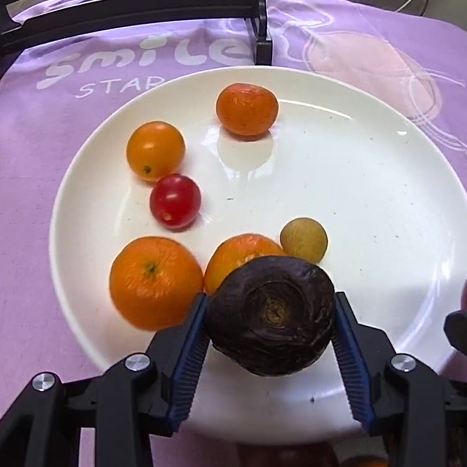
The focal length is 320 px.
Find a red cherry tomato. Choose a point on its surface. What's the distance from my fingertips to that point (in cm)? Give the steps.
Where the fingertips would meet: pixel (268, 306), depth ≈ 13.1 cm
Red cherry tomato: pixel (175, 196), depth ≈ 16.8 cm
Ahead = object depth - fingertip depth = 16.8 - 13.1 = 3.7 cm
Right of the fingertips ≈ -5.0 cm
Down from the fingertips ≈ -4.8 cm
Total distance = √(ahead² + right² + down²) = √(3.7² + (-5.0)² + (-4.8)²) = 7.9 cm
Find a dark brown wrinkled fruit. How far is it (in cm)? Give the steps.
Position in the image: (269, 315)
Edge pixels: (224, 278), (325, 348)
Size in the image = √((325 - 224)² + (348 - 278)²) = 123 px
True size ≈ 4.2 cm
Depth = focal length × true size / size in the image = 320 × 4.2 / 123 = 10.9 cm
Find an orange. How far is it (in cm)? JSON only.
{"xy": [155, 278], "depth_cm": 12.9}
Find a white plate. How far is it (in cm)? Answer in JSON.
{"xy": [340, 158], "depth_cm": 23.1}
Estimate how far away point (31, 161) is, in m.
0.20
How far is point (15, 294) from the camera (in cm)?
15.0
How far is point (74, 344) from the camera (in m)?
0.14
